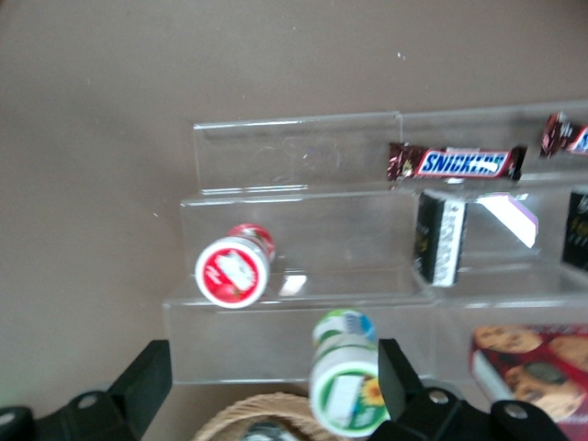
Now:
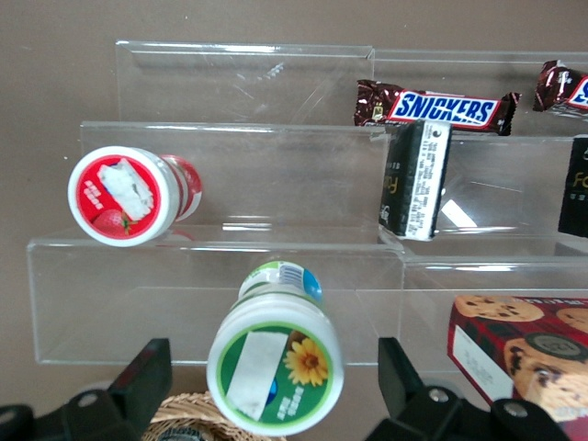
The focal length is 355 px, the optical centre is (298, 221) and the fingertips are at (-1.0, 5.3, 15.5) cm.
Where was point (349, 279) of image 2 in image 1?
[393, 318]
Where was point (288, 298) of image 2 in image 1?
[358, 350]
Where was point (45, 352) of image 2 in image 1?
[179, 376]
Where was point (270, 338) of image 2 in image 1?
[350, 379]
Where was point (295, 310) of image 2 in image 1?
[364, 360]
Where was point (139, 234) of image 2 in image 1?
[245, 299]
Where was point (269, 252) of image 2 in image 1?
[334, 302]
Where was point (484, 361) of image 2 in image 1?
[494, 380]
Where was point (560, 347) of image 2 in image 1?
[546, 373]
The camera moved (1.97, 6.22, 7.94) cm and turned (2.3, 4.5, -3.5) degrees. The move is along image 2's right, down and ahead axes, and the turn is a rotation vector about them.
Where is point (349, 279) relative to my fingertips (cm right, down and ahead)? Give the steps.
In image 1: (393, 318)
Lens distortion: small
Corrected for the turn = (393, 318) rotated by (-2.3, -4.5, 3.5) degrees = (358, 336)
Parallax in y = 336 - 279 = 57 px
Pixels from centre = 336 - 221 = 115 px
Depth = (focal length * move down - pixels from centre * move ahead) / parallax = (355 * 6.22 - 115 * 7.94) / 57 = (2208.1 - 913.1) / 57 = 1295 / 57 = 22.7 cm
Right of the camera = (x - centre x) * depth / focal length = (349 - 298) * 22.7 / 355 = 3.3 cm
Down from the camera = (y - centre y) * depth / focal length = (279 - 221) * 22.7 / 355 = 3.7 cm
From the fingertips = (right, down, depth) - fingertips = (3.3, 3.7, 22.7) - (-1.0, 5.3, 15.5) = (4.3, -1.6, 7.2) cm
Between the fingers? no
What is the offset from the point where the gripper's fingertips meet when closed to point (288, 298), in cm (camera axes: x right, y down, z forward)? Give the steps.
In image 1: (358, 350)
Lens distortion: small
Corrected for the turn = (358, 350) rotated by (-2.3, -4.5, 3.5) degrees = (322, 368)
Parallax in y = 368 - 298 = 70 px
Pixels from centre = 368 - 221 = 147 px
Depth = (focal length * move down - pixels from centre * move ahead) / parallax = (355 * 6.22 - 147 * 7.94) / 70 = (2208.1 - 1167.18) / 70 = 1040.92 / 70 = 14.9 cm
Right of the camera = (x - centre x) * depth / focal length = (288 - 298) * 14.9 / 355 = -0.4 cm
Down from the camera = (y - centre y) * depth / focal length = (298 - 221) * 14.9 / 355 = 3.2 cm
From the fingertips = (right, down, depth) - fingertips = (-0.4, 3.2, 14.9) - (-1.0, 5.3, 15.5) = (0.6, -2.1, -0.6) cm
Between the fingers? no
